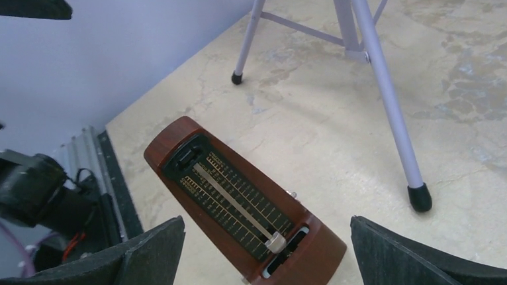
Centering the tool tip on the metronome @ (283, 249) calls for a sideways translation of 1.2 centimetres to the right.
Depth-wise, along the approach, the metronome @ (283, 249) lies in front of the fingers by 3.7 centimetres.
